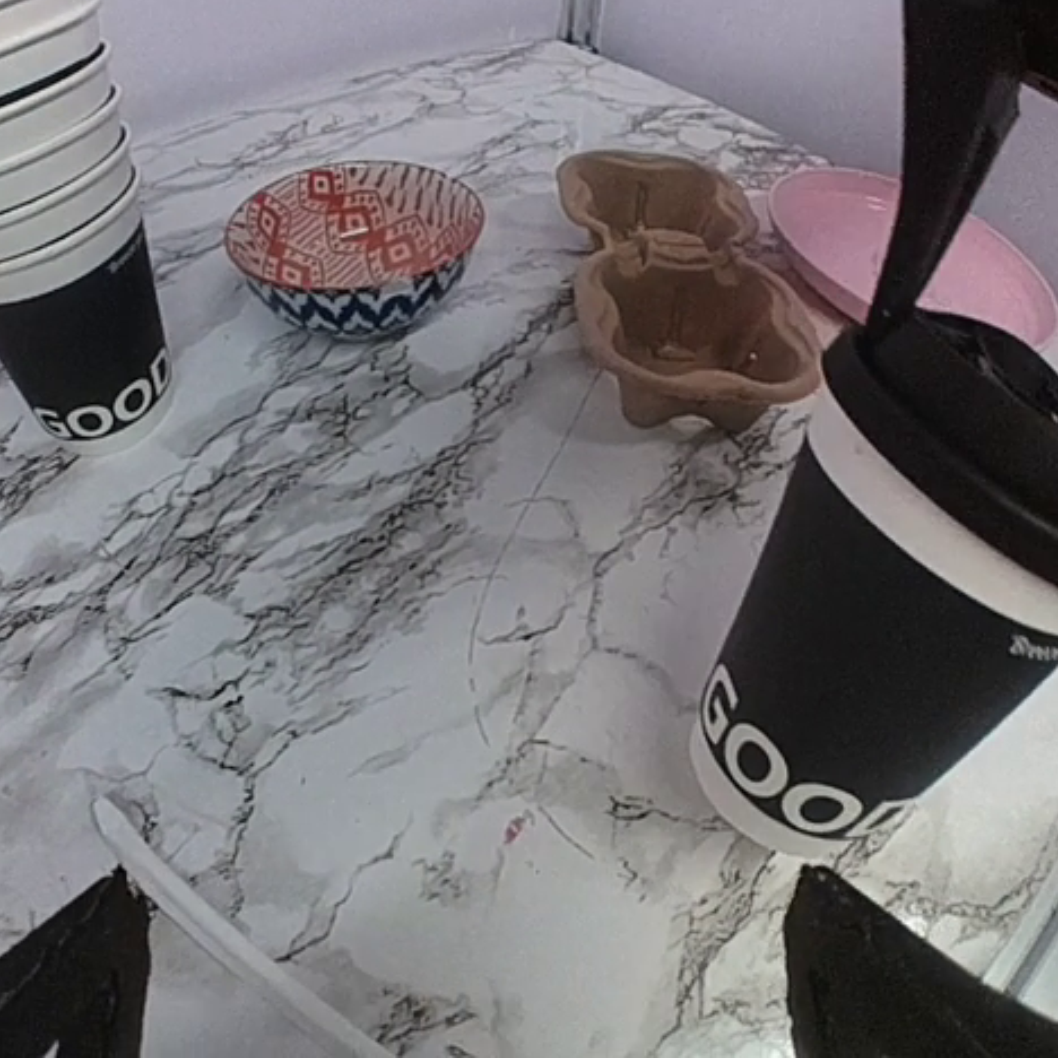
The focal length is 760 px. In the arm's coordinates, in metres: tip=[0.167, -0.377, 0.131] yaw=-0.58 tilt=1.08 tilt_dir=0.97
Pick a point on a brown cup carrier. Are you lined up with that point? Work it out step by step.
Brown cup carrier: at (701, 335)
Going straight down, the gripper lands at: (452, 983)
Offset right in the picture ~ 0.120 m
Offset up in the picture ~ 0.269 m
Picture right, in the arm's axes = (cos(yaw), sin(yaw)) = (cos(-0.58), sin(-0.58)) = (0.836, -0.548)
Picture up, in the arm's axes = (-sin(yaw), cos(yaw)) = (0.548, 0.836)
Move = offset right * picture right + offset up * picture up = 0.120 * (0.836, -0.548) + 0.269 * (0.548, 0.836) = (0.248, 0.159) m
Goal = tip + move = (0.167, -0.377) + (0.248, 0.159) = (0.415, -0.218) m
Distance to move = sqrt(0.248**2 + 0.159**2) = 0.295 m
Lined up (within 0.02 m)? 0.295 >= 0.02, so no
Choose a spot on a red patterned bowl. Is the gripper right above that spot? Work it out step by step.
Red patterned bowl: at (356, 245)
Going straight down, the gripper lands at: (452, 983)
Offset right in the picture ~ -0.049 m
Offset up in the picture ~ 0.332 m
Picture right, in the arm's axes = (cos(yaw), sin(yaw)) = (cos(-0.58), sin(-0.58)) = (0.836, -0.548)
Picture up, in the arm's axes = (-sin(yaw), cos(yaw)) = (0.548, 0.836)
Move = offset right * picture right + offset up * picture up = -0.049 * (0.836, -0.548) + 0.332 * (0.548, 0.836) = (0.141, 0.304) m
Goal = tip + move = (0.167, -0.377) + (0.141, 0.304) = (0.308, -0.073) m
Distance to move = sqrt(0.141**2 + 0.304**2) = 0.335 m
Lined up (within 0.02 m)? 0.335 >= 0.02, so no
